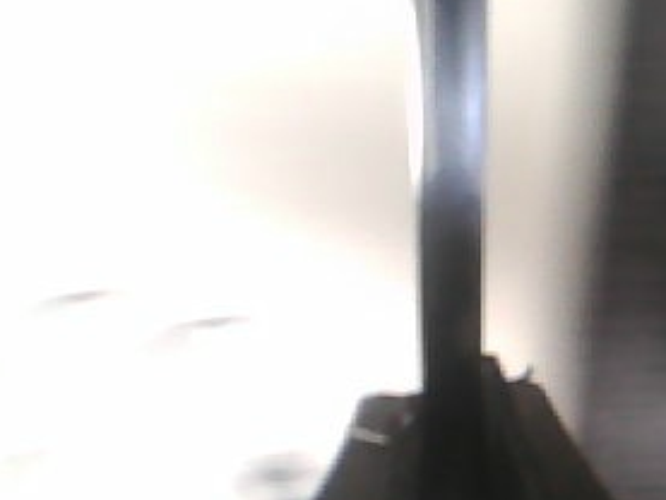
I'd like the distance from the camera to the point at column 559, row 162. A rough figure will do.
It's 0.17 meters away.
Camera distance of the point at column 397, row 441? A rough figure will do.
It's about 0.10 meters away.
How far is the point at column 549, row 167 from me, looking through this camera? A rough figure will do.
It's 0.17 meters away.
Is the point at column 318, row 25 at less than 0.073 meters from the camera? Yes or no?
no
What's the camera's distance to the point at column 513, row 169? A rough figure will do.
About 0.17 meters.
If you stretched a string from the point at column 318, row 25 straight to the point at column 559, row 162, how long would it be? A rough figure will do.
roughly 0.04 meters
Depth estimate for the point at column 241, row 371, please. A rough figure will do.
Its depth is about 0.20 meters.
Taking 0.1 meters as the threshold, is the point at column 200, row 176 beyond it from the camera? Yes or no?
yes
